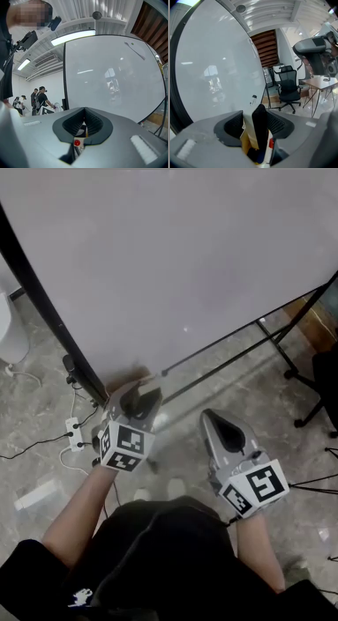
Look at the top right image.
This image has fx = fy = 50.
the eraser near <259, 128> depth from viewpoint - 85mm
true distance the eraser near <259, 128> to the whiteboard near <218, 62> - 202mm
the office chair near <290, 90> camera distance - 1222mm
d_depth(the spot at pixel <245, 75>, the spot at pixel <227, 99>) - 142mm
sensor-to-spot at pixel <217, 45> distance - 114mm
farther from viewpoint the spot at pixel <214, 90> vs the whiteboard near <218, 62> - the whiteboard near <218, 62>
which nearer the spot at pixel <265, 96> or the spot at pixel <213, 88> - the spot at pixel <213, 88>
